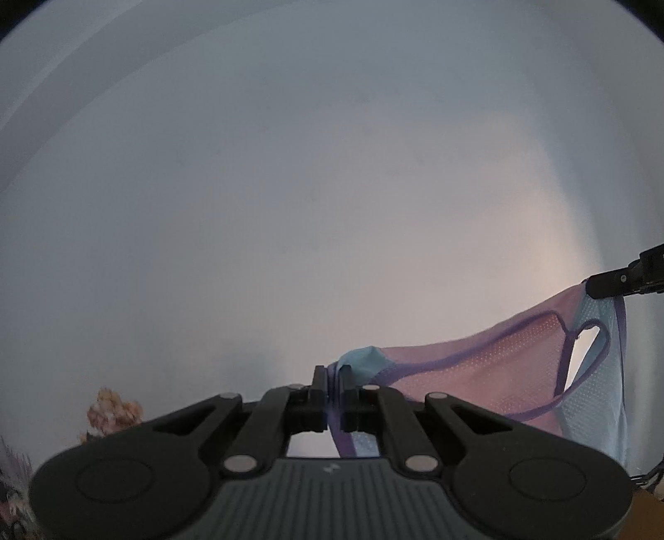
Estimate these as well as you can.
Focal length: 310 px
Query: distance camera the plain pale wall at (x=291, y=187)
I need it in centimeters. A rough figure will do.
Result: 81 cm
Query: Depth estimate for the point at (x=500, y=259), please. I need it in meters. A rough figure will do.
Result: 0.76 m
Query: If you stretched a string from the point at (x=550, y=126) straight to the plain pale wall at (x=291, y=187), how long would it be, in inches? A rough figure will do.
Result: 35 in
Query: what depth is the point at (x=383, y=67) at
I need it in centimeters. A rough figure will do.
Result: 78 cm
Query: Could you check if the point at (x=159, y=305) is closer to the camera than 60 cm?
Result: no
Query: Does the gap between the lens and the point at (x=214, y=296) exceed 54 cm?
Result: yes
